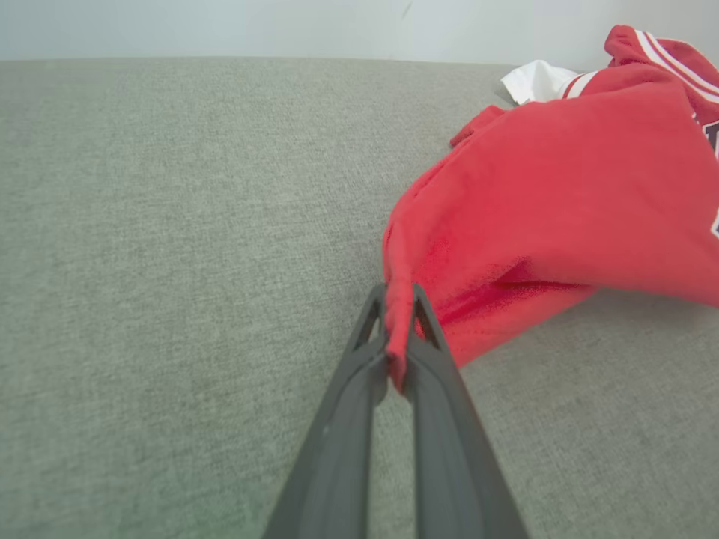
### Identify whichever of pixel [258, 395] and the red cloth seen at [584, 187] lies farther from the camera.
The red cloth seen at [584, 187] is further away.

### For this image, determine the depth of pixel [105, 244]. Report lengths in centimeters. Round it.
I'd say 15 cm.

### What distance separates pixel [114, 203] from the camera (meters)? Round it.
Pixel [114, 203] sits about 0.16 m away.

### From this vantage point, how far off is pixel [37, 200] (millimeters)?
Roughly 160 mm from the viewpoint.

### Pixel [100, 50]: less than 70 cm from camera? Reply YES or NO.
YES

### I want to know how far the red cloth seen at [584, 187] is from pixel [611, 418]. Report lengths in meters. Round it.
Around 0.10 m.

